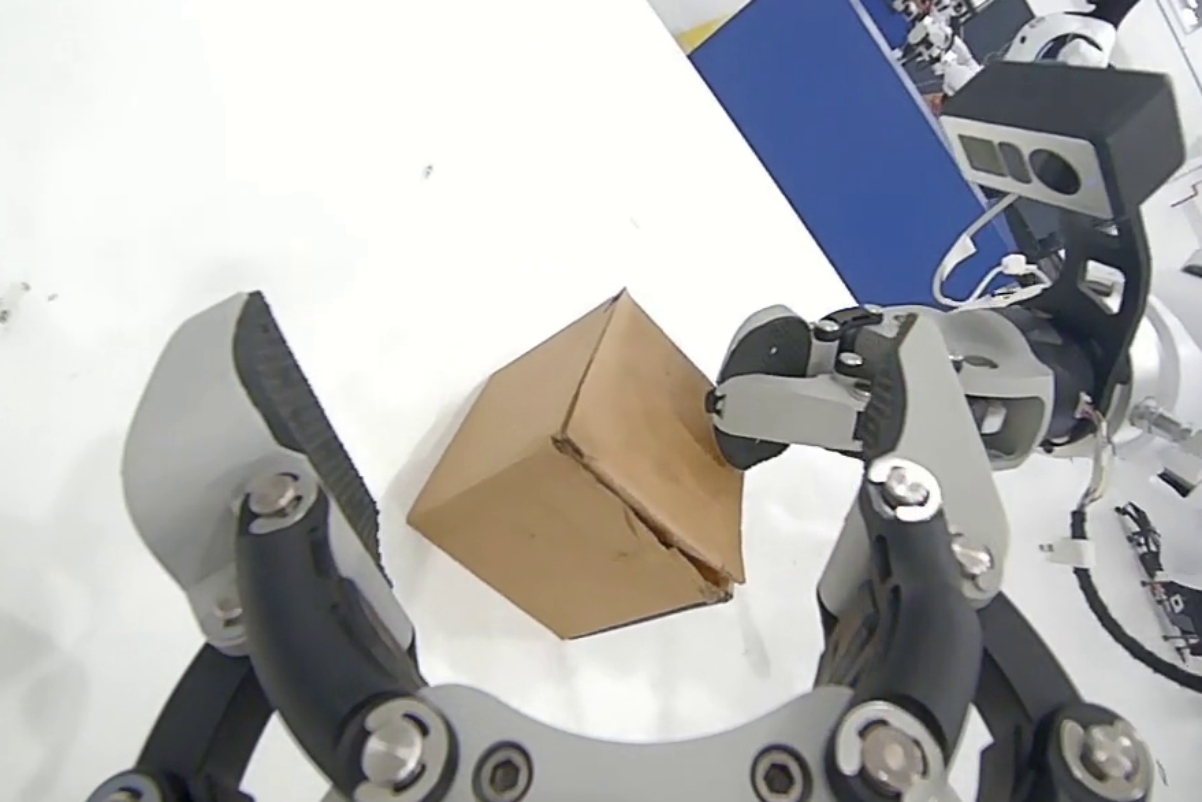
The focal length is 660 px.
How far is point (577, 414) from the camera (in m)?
0.193
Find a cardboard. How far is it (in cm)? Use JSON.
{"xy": [581, 486], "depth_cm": 19.5}
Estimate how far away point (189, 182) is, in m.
0.222
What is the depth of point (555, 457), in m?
0.190
